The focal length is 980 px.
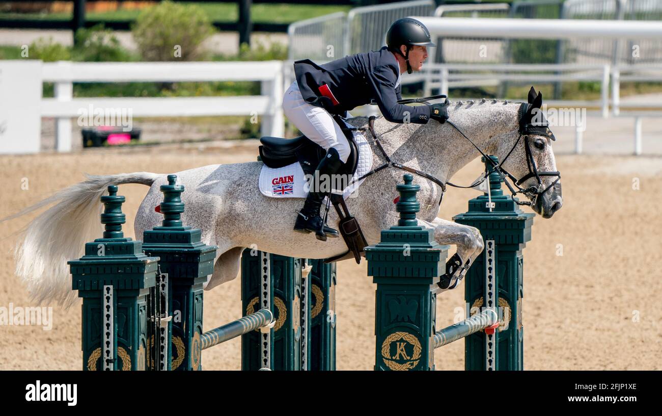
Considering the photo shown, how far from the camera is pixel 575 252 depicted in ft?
27.6

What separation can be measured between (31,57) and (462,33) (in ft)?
28.2

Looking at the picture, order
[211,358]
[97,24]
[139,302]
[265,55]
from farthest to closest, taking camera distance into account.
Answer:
1. [97,24]
2. [265,55]
3. [211,358]
4. [139,302]

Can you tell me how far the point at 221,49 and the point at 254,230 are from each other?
20010mm

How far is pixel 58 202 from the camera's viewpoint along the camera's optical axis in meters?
4.84

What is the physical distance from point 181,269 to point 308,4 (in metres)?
21.7

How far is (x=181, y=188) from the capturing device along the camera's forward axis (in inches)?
151

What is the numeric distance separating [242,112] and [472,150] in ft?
27.4

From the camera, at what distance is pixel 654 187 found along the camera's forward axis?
403 inches

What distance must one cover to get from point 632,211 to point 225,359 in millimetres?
4795

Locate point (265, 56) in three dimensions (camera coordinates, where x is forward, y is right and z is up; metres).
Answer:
(18.06, -1.21, 2.79)

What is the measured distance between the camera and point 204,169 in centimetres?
474

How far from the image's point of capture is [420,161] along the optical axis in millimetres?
4551

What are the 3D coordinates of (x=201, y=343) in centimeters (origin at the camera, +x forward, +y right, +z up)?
(405, -53, -56)

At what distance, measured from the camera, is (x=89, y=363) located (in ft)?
11.2

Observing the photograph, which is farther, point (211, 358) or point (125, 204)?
point (125, 204)

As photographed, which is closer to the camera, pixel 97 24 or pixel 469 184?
pixel 469 184

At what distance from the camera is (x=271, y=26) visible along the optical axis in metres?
23.6

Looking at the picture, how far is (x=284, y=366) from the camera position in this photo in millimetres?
5211

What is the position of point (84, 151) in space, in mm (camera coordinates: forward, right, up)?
(12219, -3079, 709)

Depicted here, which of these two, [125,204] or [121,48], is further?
[121,48]

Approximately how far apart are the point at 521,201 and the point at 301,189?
1061 millimetres

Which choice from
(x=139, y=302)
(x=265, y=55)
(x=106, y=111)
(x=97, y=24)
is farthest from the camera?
(x=97, y=24)
